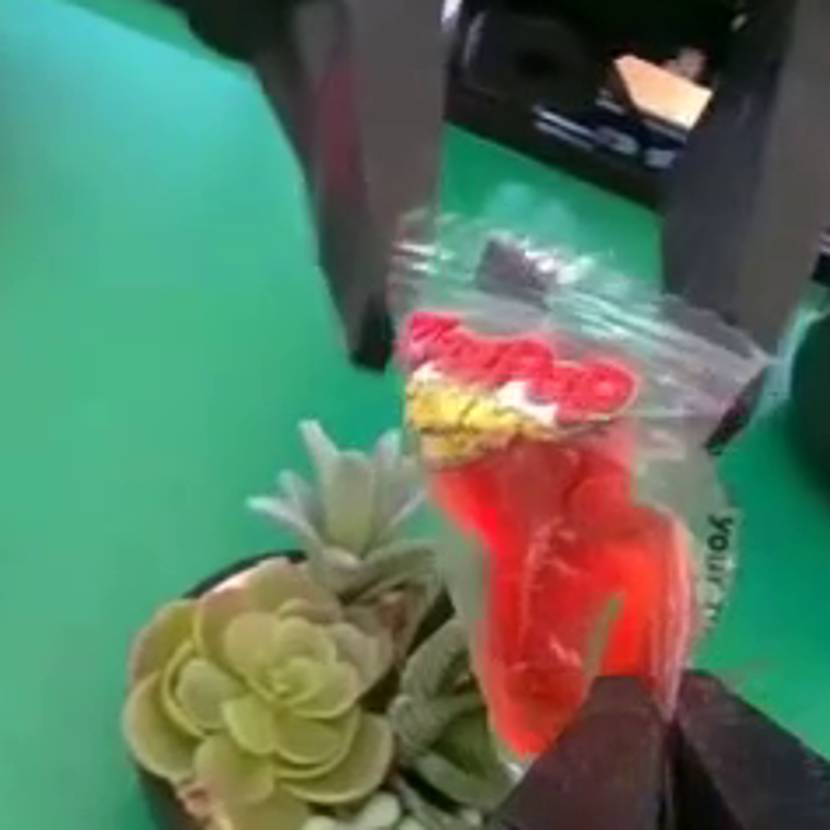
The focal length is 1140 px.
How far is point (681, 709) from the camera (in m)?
0.095
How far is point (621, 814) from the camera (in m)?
0.075
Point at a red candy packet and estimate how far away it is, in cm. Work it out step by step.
Pixel: (579, 379)
Endpoints: (429, 492), (719, 492)
Size in pixels = 719 - 429 = 290 px
True size: about 2.9 cm
Distance = focal length * true size / size in pixels = 1140 * 2.9 / 290 = 11.4 cm
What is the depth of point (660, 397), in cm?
11.2
